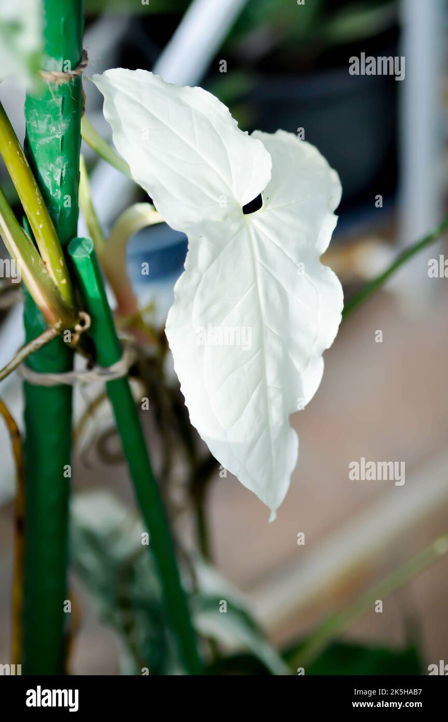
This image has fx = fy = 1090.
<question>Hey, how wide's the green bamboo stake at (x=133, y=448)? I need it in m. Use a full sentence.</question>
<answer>The physical width of the green bamboo stake at (x=133, y=448) comes out to 0.008 meters.</answer>
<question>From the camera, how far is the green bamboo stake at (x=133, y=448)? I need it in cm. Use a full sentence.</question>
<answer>The camera sees the green bamboo stake at (x=133, y=448) at a depth of 38.7 centimeters.</answer>
